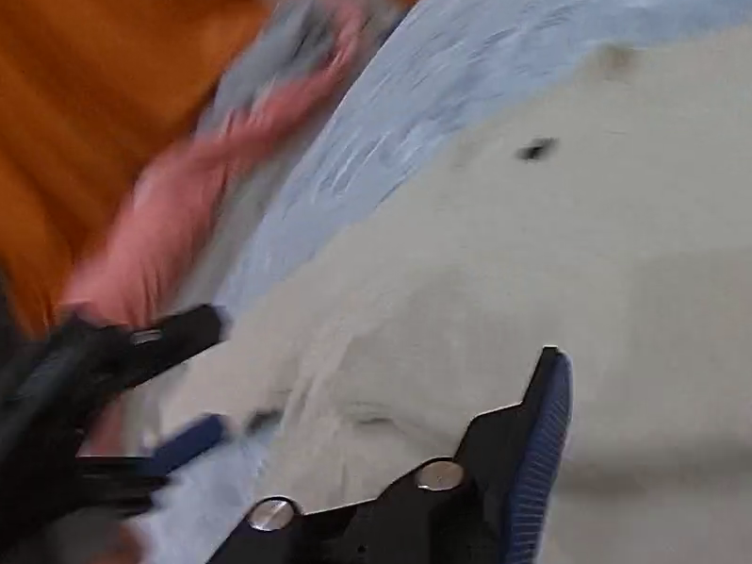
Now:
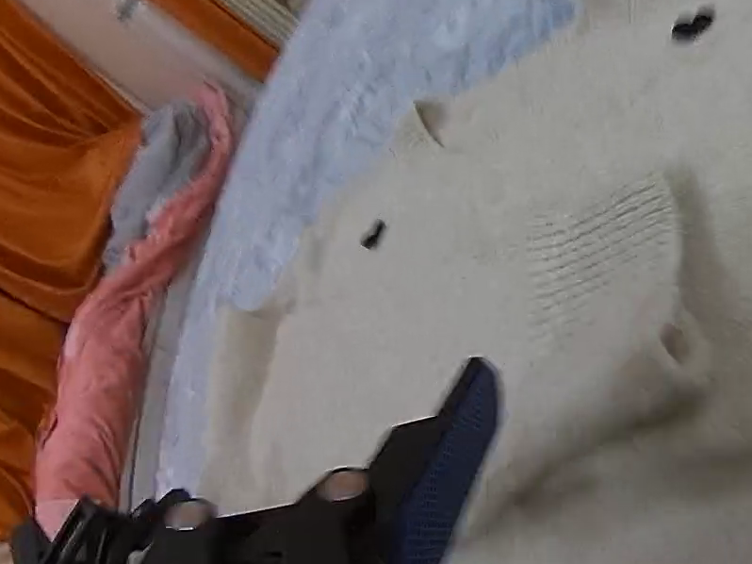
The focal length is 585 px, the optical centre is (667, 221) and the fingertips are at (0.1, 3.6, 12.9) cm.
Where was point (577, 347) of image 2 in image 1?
[725, 303]
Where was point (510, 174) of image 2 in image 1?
[697, 127]
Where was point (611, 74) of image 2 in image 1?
out of view
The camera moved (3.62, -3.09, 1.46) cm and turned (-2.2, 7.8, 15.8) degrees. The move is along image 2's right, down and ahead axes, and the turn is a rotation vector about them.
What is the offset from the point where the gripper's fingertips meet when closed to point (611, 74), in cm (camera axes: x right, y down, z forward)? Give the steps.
Same point in image 1: out of view, so can't triangulate
Depth ≈ 25.5 cm
Right of the camera ≈ -2.5 cm
Down from the camera ≈ -6.6 cm
From the fingertips = (right, down, depth) - fingertips = (-2.5, -6.6, 25.5) - (0.1, 3.6, 12.9) = (-2.6, -10.2, 12.6) cm
Would the fingertips close on that exact spot? no
